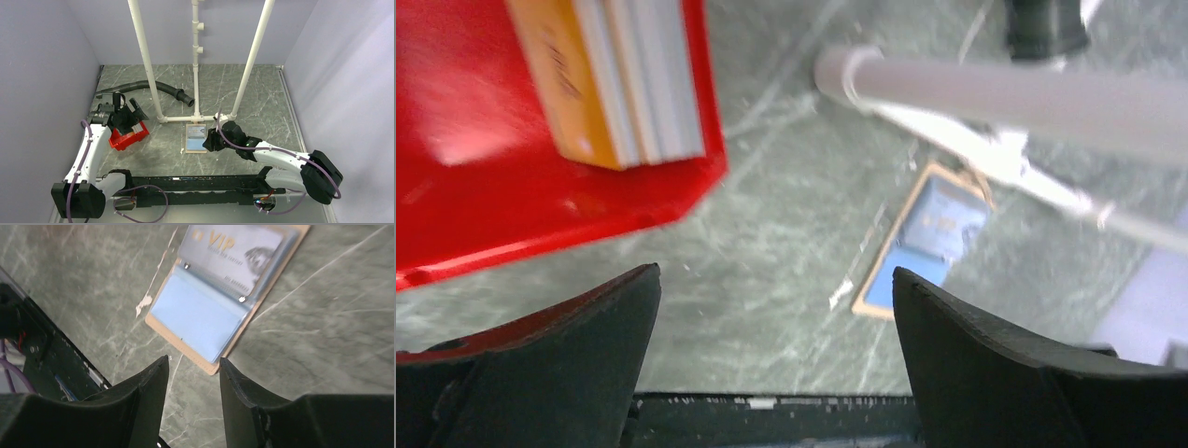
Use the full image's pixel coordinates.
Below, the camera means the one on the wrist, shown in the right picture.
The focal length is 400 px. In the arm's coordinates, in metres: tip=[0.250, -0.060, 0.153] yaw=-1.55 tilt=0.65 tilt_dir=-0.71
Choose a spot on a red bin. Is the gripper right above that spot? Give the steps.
Red bin: at (488, 188)
Spot straight below the gripper: (683, 172)
Error right in the image ≈ -0.107 m
Error up in the image ≈ 0.006 m (measured in the arm's xy plane; from this camera angle, the point appears below the landing spot)
Image right, in the arm's axes = (cos(yaw), sin(yaw)) = (cos(-1.55), sin(-1.55)) = (0.021, -1.000)
Image up, in the arm's axes = (-sin(yaw), cos(yaw)) = (1.000, 0.021)
Move = error right * image right + error up * image up = -0.107 * (0.021, -1.000) + 0.006 * (1.000, 0.021) = (0.004, 0.107) m
Goal = tip + move = (0.250, -0.060) + (0.004, 0.107) = (0.254, 0.047) m
Distance to move = sqrt(0.004^2 + 0.107^2) = 0.107 m
Lined up (within 0.02 m)? 0.107 >= 0.02, so no
